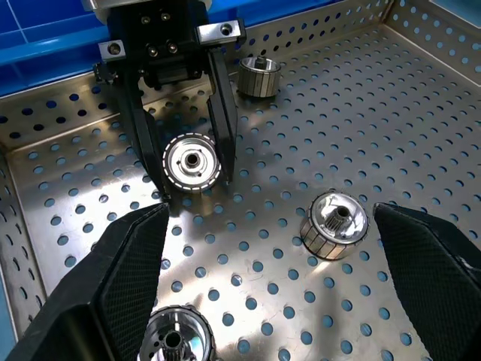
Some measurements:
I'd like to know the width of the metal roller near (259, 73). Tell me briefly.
1.3 in

